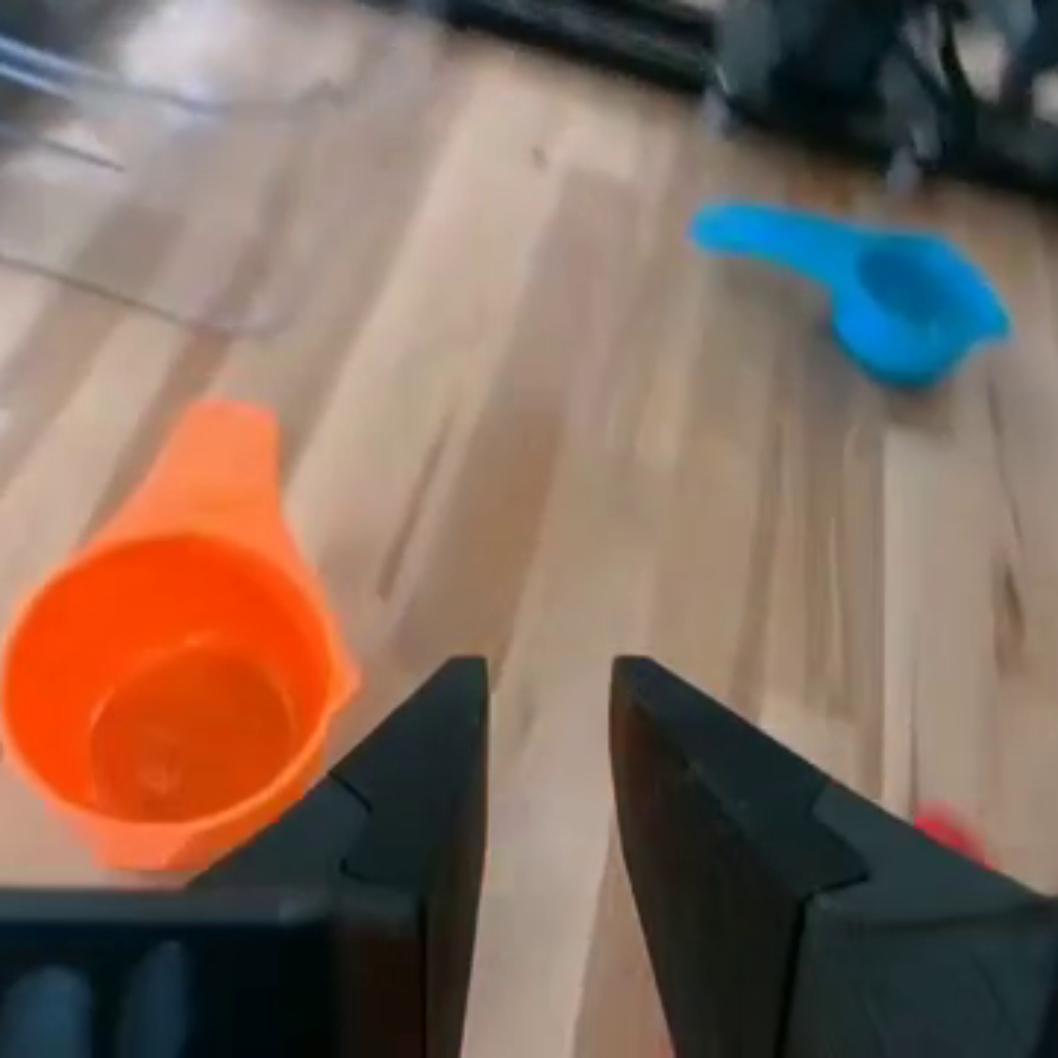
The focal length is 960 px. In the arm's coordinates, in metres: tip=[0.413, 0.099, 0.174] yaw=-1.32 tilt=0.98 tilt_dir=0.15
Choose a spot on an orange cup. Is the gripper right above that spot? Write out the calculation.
Orange cup: pixel (177, 662)
Going straight down, the gripper lands at: (420, 1000)
Offset right in the picture ≈ -0.079 m
Offset up in the picture ≈ 0.091 m
Picture right, in the arm's axes = (cos(yaw), sin(yaw)) = (cos(-1.32), sin(-1.32)) = (0.248, -0.969)
Picture up, in the arm's axes = (-sin(yaw), cos(yaw)) = (0.969, 0.248)
Move = offset right * picture right + offset up * picture up = -0.079 * (0.248, -0.969) + 0.091 * (0.969, 0.248) = (0.069, 0.099) m
New position = tip + move = (0.413, 0.099) + (0.069, 0.099) = (0.482, 0.198) m
Length of the move = sqrt(0.069^2 + 0.099^2) = 0.121 m
Lined up (within 0.02 m)? 0.121 >= 0.02, so no
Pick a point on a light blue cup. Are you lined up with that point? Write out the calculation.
Light blue cup: pixel (915, 298)
Going straight down, the gripper lands at: (420, 1000)
Offset right in the picture ≈ 0.209 m
Offset up in the picture ≈ 0.282 m
Picture right, in the arm's axes = (cos(yaw), sin(yaw)) = (cos(-1.32), sin(-1.32)) = (0.248, -0.969)
Picture up, in the arm's axes = (-sin(yaw), cos(yaw)) = (0.969, 0.248)
Move = offset right * picture right + offset up * picture up = 0.209 * (0.248, -0.969) + 0.282 * (0.969, 0.248) = (0.325, -0.133) m
New position = tip + move = (0.413, 0.099) + (0.325, -0.133) = (0.738, -0.034) m
Length of the move = sqrt(0.325^2 + (-0.133)^2) = 0.351 m
Lined up (within 0.02 m)? 0.351 >= 0.02, so no
